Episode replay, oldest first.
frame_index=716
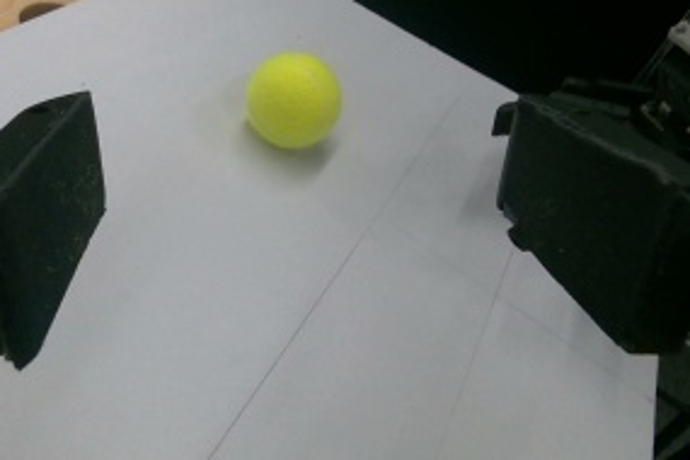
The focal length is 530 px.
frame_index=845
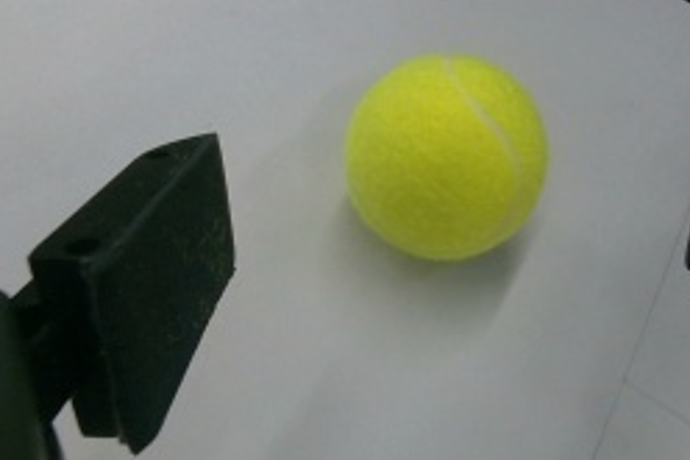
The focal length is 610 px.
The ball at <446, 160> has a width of 6.2 cm.
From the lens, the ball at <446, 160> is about 17.0 cm away.
